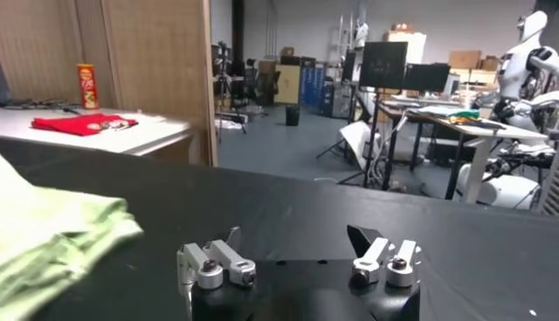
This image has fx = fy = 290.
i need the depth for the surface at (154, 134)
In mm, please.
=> 1026 mm
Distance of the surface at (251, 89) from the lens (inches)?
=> 256.8 in
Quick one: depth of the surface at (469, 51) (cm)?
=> 597.9 cm
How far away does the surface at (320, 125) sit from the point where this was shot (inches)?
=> 216.2 in
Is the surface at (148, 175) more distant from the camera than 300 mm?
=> Yes
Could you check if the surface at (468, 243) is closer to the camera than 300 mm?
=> No
